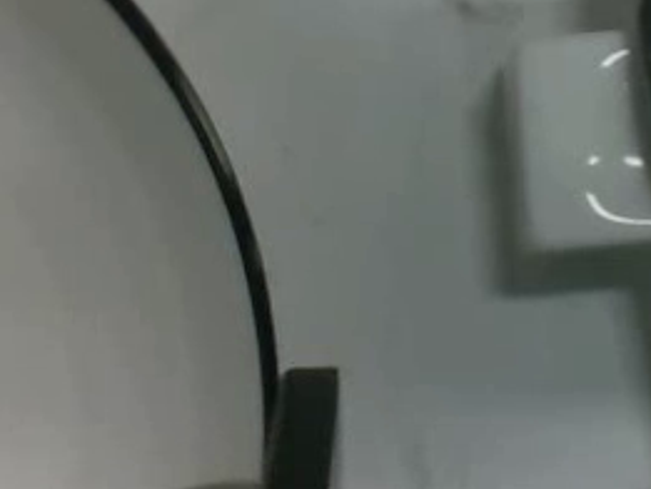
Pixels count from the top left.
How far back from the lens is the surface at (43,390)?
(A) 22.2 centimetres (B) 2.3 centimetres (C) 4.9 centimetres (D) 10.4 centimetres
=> (A) 22.2 centimetres
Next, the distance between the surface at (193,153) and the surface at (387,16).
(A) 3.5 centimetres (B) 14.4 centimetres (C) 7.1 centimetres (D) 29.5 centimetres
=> (A) 3.5 centimetres
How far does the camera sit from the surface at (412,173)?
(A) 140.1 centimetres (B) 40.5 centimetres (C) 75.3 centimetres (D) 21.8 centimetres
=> (D) 21.8 centimetres
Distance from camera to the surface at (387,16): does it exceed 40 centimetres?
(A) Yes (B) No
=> (B) No
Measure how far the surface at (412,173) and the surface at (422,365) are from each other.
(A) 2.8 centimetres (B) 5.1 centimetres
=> (A) 2.8 centimetres
